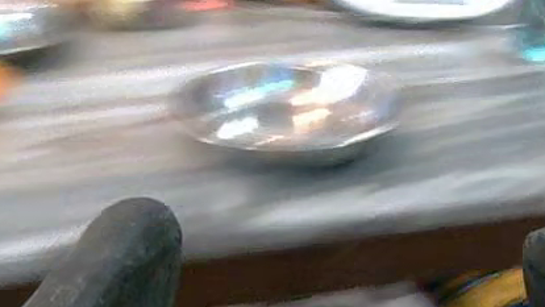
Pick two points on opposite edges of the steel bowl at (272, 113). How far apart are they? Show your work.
Actual span ≈ 14.7 cm
Edges: (176, 110), (397, 117)
Apparent span = sqrt((397 - 176)^2 + (117 - 110)^2) = 221 px
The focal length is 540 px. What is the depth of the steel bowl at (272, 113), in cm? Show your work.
Depth = focal length * actual span / apparent span = 540 * 14.7 / 221 = 35.9 cm
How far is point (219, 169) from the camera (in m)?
0.333
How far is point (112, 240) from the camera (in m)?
0.081
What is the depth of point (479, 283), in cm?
91.7
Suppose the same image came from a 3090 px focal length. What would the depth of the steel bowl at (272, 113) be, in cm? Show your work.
Depth = focal length * actual span / apparent span = 3090 * 14.7 / 221 = 205.5 cm
